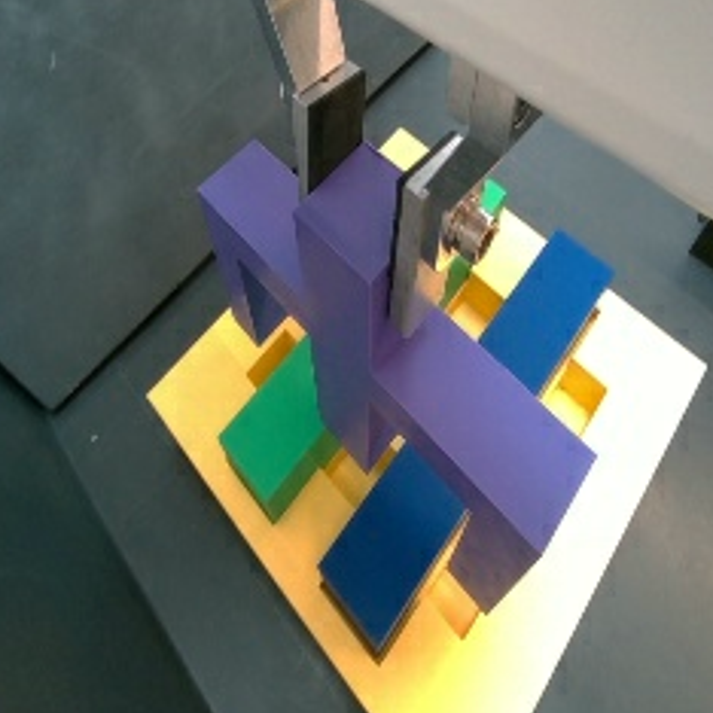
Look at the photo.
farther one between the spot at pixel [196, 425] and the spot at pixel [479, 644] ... spot at pixel [196, 425]
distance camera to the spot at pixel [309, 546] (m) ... 0.24
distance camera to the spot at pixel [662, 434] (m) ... 0.26
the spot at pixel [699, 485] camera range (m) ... 0.30
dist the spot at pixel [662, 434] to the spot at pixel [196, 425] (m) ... 0.26
